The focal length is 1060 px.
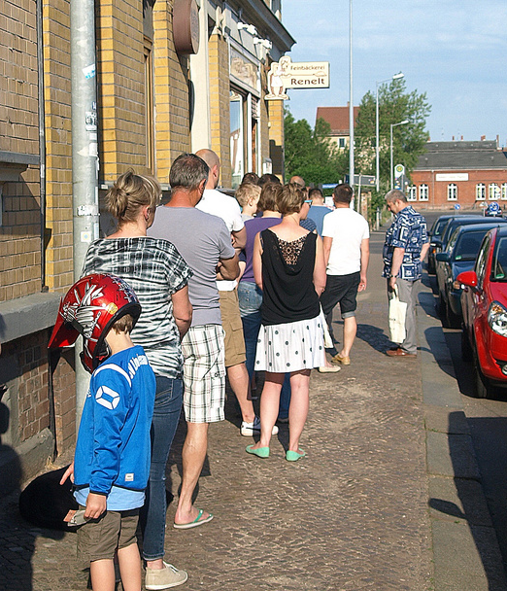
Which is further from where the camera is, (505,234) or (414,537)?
(505,234)

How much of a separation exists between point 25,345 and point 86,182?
4.02ft

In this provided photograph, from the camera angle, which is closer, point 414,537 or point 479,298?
point 414,537

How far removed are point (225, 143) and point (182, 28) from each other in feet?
13.6

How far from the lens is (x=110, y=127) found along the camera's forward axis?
9.63m

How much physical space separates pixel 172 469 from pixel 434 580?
2.49 m

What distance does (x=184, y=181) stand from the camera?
18.4ft

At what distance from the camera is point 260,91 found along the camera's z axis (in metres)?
21.2

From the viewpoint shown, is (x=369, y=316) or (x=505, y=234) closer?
(x=505, y=234)

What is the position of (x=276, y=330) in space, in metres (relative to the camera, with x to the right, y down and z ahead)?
(0.16, 0.24, 7.33)

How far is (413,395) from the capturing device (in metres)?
10.3

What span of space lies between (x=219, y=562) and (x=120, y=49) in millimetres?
5881

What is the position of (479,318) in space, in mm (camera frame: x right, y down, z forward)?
(2194, 226, 10460)

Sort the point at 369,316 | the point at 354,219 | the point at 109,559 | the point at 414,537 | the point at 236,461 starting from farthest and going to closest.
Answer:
the point at 369,316 > the point at 354,219 > the point at 236,461 > the point at 414,537 > the point at 109,559

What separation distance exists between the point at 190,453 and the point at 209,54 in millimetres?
10766

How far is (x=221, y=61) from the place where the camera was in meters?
15.9

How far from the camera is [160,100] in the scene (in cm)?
1207

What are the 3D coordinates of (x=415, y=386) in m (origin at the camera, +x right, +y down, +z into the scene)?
(1.62, 0.91, 10.73)

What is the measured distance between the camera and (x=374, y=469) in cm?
738

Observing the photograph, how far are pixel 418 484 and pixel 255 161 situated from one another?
15.2 meters

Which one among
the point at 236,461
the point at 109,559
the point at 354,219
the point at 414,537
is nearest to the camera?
the point at 109,559

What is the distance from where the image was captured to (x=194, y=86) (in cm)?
1401

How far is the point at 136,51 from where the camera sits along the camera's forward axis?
1051 cm
